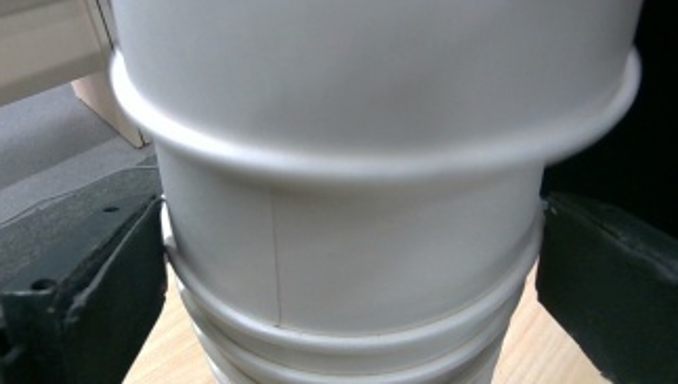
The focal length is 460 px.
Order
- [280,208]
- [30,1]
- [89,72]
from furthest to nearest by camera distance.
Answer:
[89,72], [30,1], [280,208]

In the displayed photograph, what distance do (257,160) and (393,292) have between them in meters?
0.03

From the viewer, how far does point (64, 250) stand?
71 mm

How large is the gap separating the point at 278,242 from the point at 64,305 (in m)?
0.03

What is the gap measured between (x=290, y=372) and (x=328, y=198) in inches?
1.43

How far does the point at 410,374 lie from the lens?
0.08 metres

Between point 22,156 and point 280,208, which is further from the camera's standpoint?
point 22,156

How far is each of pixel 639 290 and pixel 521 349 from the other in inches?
12.66

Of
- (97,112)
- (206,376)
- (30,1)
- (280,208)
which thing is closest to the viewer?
(280,208)

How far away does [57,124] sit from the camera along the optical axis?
177.6 cm

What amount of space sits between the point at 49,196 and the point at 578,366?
159.6 cm

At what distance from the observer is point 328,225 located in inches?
2.39

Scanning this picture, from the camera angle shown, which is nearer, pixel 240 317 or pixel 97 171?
pixel 240 317

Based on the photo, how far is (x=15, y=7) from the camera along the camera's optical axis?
1157 mm

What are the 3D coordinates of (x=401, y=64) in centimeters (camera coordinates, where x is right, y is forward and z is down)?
(0.7, 4.8, -1.4)

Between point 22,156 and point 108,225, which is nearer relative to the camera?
point 108,225

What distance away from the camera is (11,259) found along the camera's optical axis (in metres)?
1.25

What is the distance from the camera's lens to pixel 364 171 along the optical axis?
0.06 metres

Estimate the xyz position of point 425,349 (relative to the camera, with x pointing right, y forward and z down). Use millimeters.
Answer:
(14, 76, 26)

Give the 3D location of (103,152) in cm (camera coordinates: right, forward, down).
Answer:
(-87.7, 164.7, -14.9)

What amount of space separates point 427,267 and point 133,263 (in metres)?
0.05

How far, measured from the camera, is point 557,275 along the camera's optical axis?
0.09 meters

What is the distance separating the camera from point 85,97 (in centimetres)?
184.9
